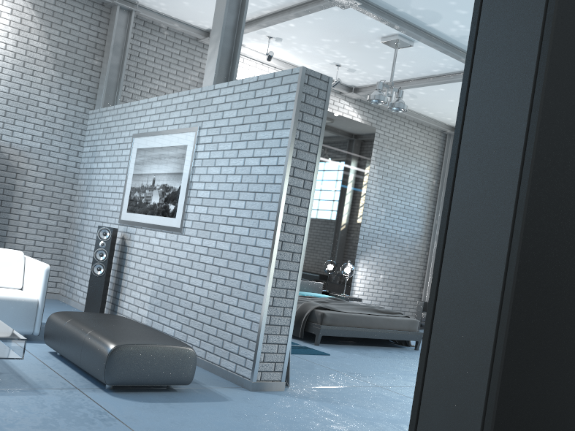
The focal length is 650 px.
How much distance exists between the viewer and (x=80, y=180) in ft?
27.7

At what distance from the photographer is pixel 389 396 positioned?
547 cm

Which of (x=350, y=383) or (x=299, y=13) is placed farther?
(x=299, y=13)

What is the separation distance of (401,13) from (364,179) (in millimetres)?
4223

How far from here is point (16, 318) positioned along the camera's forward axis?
5.33 meters

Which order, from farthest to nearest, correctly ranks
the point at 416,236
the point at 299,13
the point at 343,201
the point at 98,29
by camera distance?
the point at 416,236 → the point at 343,201 → the point at 98,29 → the point at 299,13

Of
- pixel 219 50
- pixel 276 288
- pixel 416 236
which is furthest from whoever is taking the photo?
pixel 416 236

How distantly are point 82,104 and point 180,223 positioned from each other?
3287mm

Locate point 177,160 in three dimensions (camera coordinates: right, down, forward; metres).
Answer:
(-1.07, -0.54, 6.35)

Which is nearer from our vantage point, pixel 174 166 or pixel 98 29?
pixel 174 166

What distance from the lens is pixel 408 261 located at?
12.4 metres

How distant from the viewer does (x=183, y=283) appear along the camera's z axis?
591 cm

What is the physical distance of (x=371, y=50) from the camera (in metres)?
9.01

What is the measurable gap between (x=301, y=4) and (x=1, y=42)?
3.62 m

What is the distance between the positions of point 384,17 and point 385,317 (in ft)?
12.6

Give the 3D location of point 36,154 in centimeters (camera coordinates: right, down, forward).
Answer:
(-315, -76, 820)

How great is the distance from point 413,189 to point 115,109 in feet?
21.1

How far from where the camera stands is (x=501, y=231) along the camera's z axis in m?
0.46

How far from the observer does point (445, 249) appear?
50 centimetres

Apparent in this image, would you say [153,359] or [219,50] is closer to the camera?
[153,359]

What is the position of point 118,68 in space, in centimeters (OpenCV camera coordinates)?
(-220, -192, 856)

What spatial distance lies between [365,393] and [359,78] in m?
6.24

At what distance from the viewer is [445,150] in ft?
41.9
